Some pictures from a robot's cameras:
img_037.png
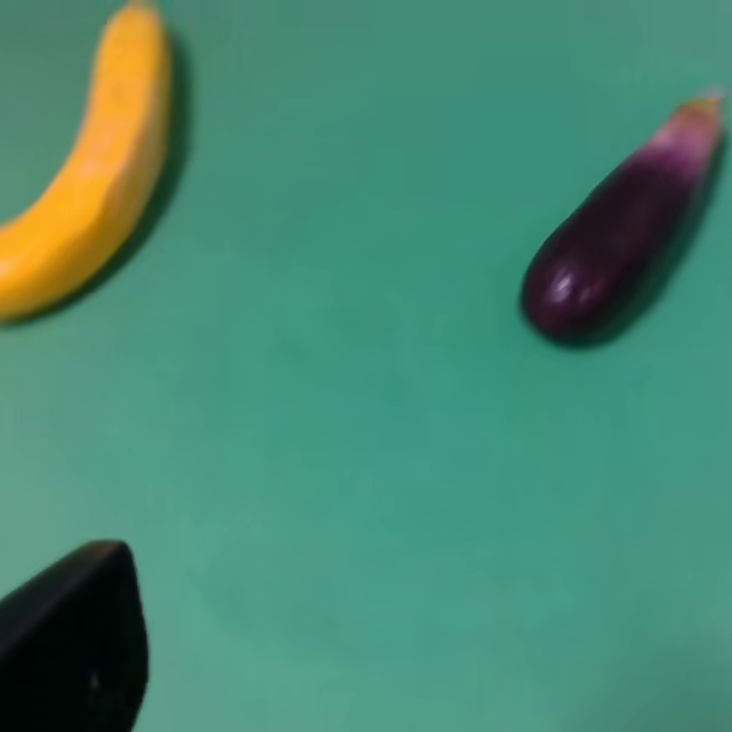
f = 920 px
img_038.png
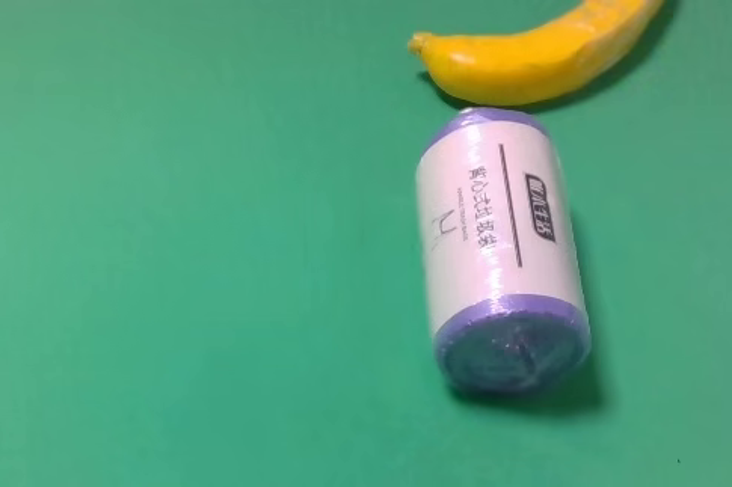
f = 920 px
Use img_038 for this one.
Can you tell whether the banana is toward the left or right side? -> Right.
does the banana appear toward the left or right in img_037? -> Left.
